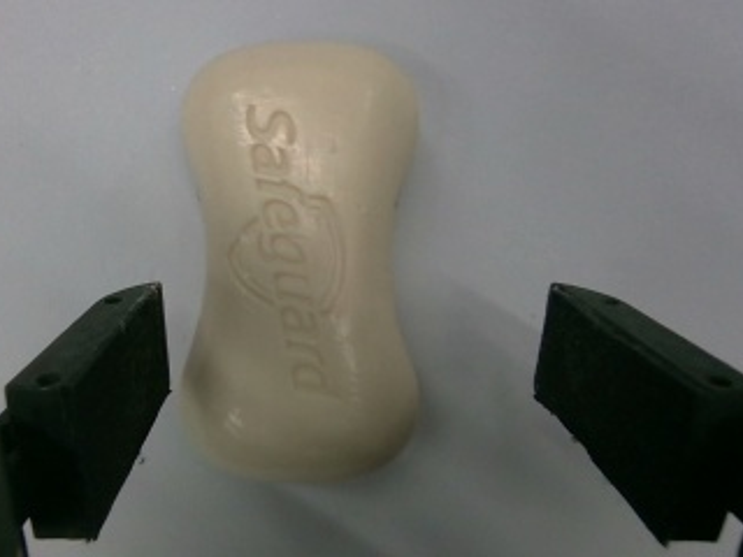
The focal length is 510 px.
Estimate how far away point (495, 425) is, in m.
0.127
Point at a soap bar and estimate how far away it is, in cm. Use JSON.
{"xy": [298, 119], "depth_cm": 9.8}
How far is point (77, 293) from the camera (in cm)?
13.2
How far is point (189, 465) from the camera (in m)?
0.130
